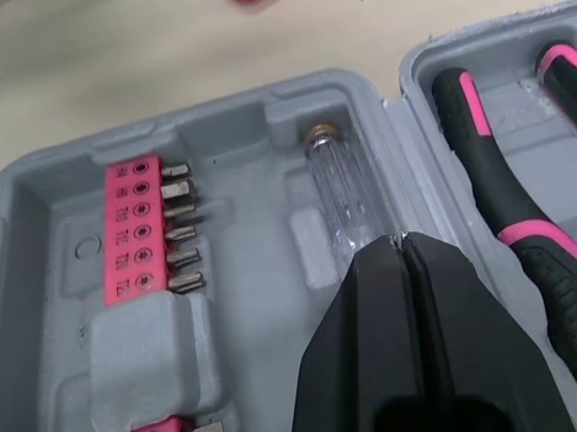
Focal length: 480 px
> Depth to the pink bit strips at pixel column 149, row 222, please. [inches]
5.3 inches
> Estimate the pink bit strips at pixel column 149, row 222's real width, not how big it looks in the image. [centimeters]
1.7 centimeters
